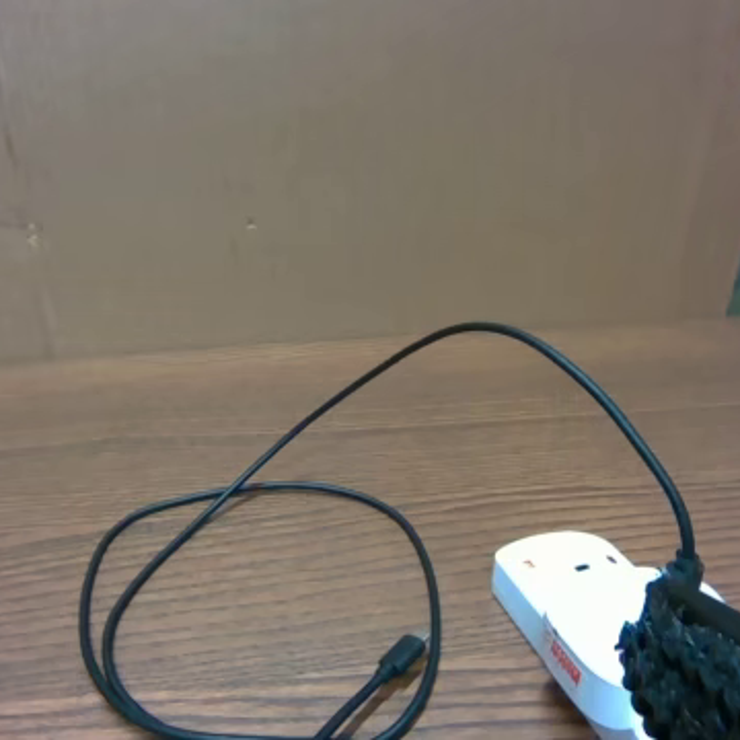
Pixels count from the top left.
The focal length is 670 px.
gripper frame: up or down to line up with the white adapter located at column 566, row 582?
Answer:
down
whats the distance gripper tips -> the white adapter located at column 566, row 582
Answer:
26.0 cm
